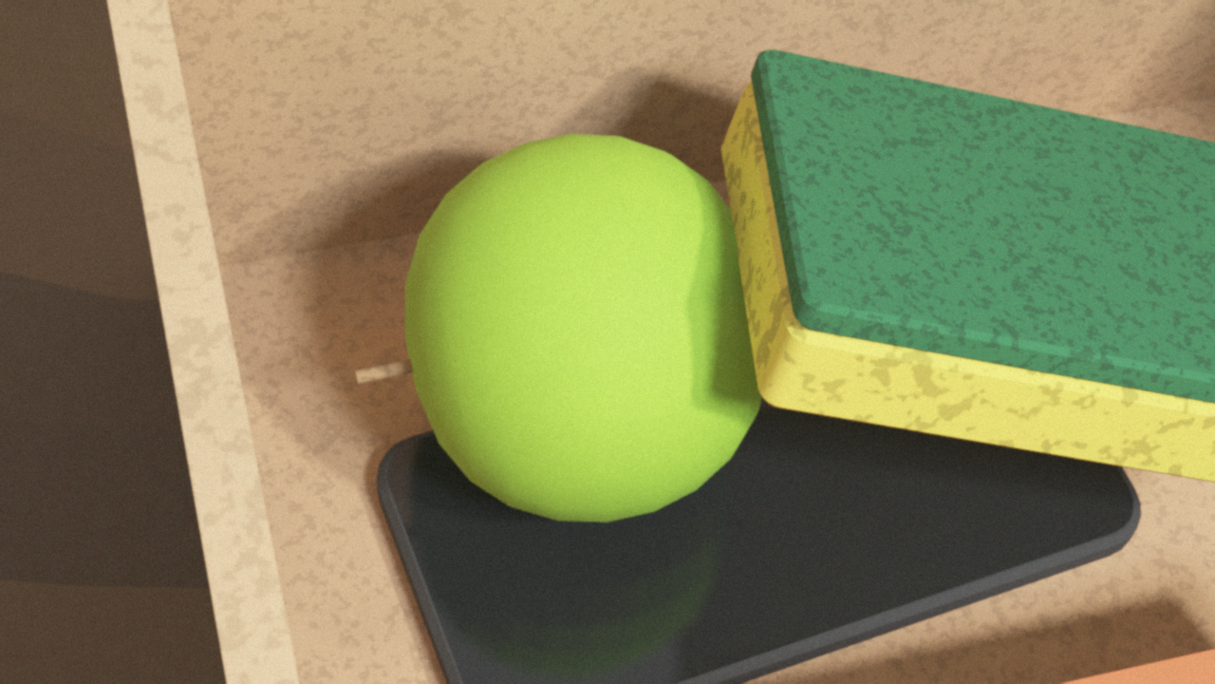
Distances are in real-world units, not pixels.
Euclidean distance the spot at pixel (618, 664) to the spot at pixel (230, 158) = 0.124m
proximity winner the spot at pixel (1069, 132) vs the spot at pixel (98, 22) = the spot at pixel (1069, 132)
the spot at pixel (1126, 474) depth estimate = 0.427m
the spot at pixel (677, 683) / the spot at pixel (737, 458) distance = 0.050m
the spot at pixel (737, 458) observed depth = 0.421m
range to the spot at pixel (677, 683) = 0.395m
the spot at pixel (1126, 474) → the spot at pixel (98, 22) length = 0.247m
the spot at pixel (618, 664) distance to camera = 0.396m
